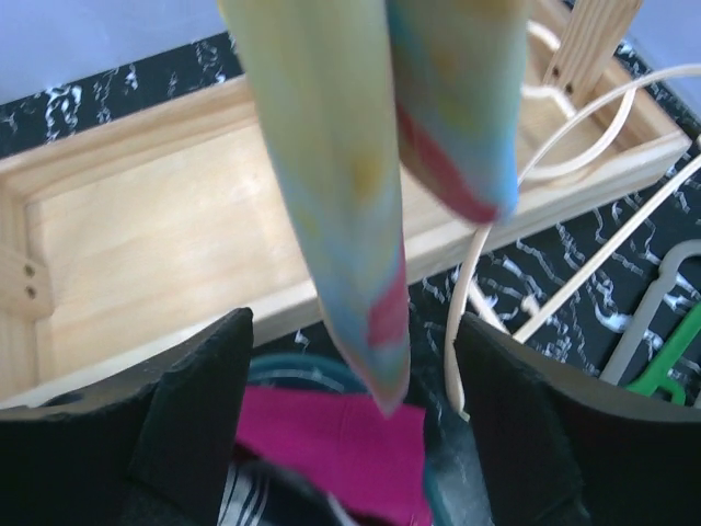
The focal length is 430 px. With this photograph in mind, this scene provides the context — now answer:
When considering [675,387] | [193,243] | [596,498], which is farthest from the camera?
[193,243]

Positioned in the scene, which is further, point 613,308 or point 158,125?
point 158,125

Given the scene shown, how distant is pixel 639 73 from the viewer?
429 mm

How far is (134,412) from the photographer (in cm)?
7.0

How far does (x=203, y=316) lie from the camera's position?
1.163 ft

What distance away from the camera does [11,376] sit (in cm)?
32.1

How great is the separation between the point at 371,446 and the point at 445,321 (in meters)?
0.164

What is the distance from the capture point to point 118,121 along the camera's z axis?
15.49 inches

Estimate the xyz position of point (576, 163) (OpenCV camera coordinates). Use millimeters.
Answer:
(172, -80, 330)

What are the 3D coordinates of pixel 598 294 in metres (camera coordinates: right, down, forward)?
(0.195, 0.021, 0.341)

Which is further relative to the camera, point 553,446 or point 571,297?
point 571,297

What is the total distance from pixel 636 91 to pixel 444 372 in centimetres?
28.2

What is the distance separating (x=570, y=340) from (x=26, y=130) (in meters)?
0.578

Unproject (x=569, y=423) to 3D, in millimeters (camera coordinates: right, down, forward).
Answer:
(35, 25, 69)

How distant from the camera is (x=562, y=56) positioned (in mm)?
375

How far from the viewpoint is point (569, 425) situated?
0.224 feet

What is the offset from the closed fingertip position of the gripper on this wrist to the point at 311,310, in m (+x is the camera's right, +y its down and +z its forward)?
(-0.031, 0.013, 0.172)

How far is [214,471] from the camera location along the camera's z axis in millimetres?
105

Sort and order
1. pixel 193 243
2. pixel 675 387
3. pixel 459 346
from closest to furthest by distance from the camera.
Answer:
pixel 459 346
pixel 675 387
pixel 193 243

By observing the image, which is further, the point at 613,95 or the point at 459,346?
the point at 613,95

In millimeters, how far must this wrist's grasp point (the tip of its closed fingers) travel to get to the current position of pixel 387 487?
92

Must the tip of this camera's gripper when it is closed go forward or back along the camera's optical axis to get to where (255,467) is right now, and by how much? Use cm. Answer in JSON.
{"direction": "forward", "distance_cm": 6.0}

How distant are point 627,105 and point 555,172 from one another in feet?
0.300

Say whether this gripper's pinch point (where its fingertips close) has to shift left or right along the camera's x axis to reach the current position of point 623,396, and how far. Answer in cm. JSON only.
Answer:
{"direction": "right", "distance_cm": 5.1}

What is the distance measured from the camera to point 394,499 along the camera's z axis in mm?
192

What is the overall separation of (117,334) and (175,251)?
0.084 metres

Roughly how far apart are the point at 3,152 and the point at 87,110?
9.5 cm
